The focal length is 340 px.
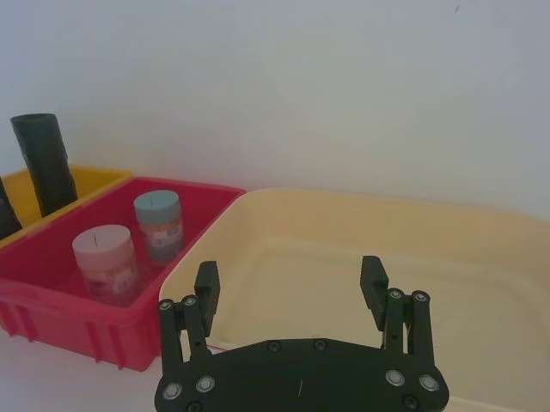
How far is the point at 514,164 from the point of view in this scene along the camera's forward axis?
0.35 metres

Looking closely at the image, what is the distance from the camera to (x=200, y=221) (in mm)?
465

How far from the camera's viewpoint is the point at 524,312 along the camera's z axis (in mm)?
325

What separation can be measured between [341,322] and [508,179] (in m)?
0.24

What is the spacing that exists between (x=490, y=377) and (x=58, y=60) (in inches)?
25.27

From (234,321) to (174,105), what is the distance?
30.0 cm

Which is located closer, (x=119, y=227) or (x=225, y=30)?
(x=119, y=227)

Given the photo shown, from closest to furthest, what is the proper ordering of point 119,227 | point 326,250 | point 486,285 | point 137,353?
point 137,353 → point 119,227 → point 486,285 → point 326,250

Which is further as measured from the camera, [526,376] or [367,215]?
[367,215]

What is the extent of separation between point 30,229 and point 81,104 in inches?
9.77

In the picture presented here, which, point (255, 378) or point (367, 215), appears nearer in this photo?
point (255, 378)

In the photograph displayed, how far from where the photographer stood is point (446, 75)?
34.1 cm

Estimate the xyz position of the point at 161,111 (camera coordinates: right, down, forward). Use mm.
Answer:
(-162, -133, 471)

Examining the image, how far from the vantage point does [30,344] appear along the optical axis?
11.96 inches

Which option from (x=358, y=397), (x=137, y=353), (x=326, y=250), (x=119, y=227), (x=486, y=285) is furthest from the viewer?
(x=326, y=250)

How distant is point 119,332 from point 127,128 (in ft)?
1.12

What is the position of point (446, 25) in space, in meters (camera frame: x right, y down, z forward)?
(0.164, -0.175, 0.323)

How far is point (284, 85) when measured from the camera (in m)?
0.40

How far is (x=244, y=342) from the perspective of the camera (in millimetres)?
312

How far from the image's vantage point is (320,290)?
367 mm

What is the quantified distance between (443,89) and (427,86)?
0.02 m

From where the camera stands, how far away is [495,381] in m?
0.27

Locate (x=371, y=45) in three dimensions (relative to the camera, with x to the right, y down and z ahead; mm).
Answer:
(99, -169, 351)
